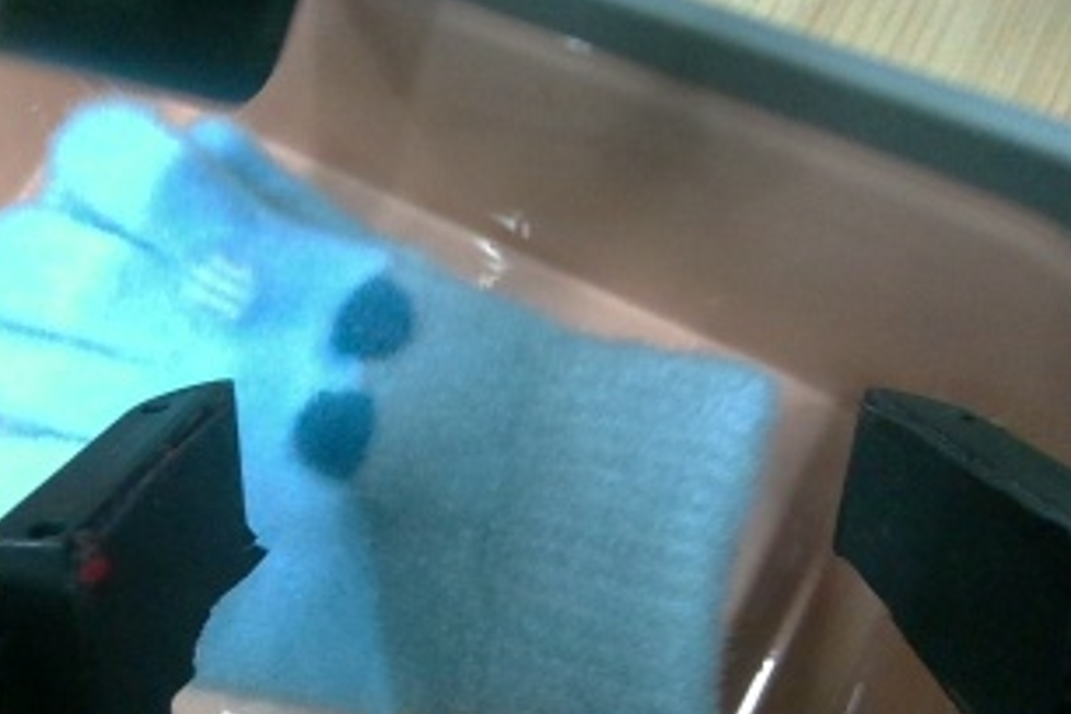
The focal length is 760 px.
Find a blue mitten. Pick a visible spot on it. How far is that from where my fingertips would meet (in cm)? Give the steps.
Where the fingertips would meet: pixel (537, 453), depth ≈ 11.4 cm
Blue mitten: pixel (505, 463), depth ≈ 11.6 cm
Forward = object depth − fingertip depth = 11.6 − 11.4 = 0.2 cm
Right of the fingertips ≈ -0.5 cm
Down from the fingertips ≈ 0.2 cm
Straight-line distance = √(forward² + right² + down²) = √(0.2² + (-0.5)² + 0.2²) = 0.6 cm
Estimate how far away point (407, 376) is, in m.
0.120
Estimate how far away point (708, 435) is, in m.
0.109
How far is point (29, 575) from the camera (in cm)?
6.3
